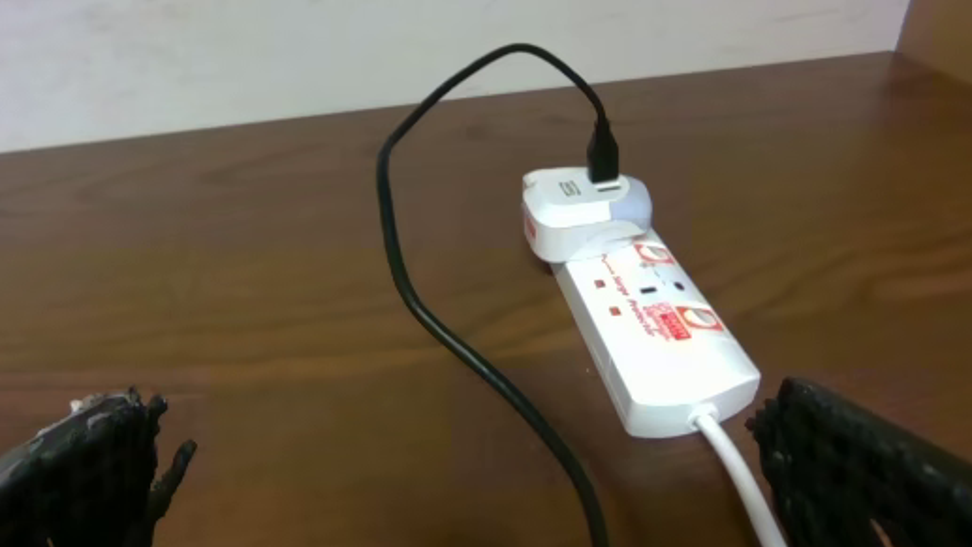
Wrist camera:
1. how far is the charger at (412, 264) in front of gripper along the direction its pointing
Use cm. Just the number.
26.6
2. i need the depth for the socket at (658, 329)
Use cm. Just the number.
28.6
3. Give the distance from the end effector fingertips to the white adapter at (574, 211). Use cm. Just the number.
24.7
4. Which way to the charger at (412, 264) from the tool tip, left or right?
left
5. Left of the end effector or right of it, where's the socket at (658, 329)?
right
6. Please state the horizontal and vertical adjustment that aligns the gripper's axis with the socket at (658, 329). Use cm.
right 9.9, down 9.4
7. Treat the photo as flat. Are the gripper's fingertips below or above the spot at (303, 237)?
below
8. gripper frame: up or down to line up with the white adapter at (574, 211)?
down
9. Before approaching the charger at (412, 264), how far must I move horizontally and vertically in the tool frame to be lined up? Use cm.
left 2.2, down 11.2
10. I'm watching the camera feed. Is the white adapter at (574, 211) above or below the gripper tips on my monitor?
above
